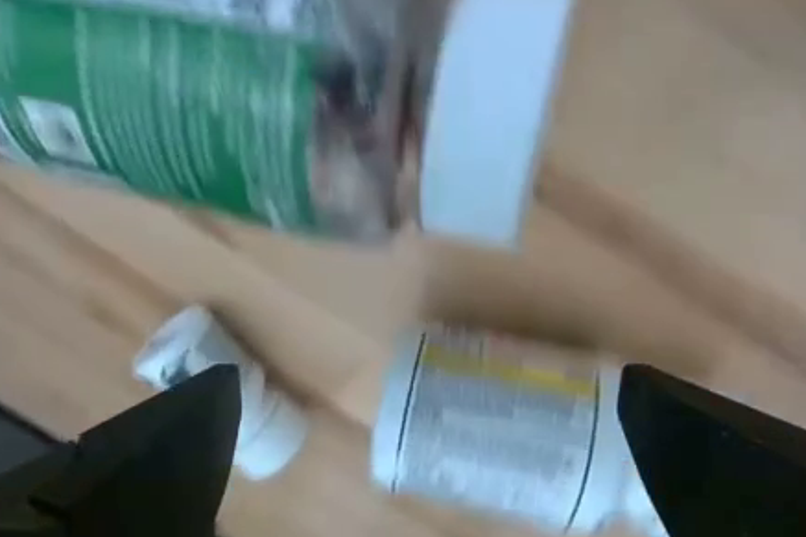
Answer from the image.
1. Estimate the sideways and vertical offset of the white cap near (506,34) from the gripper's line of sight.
Right: 0.3 inches / up: 2.3 inches.
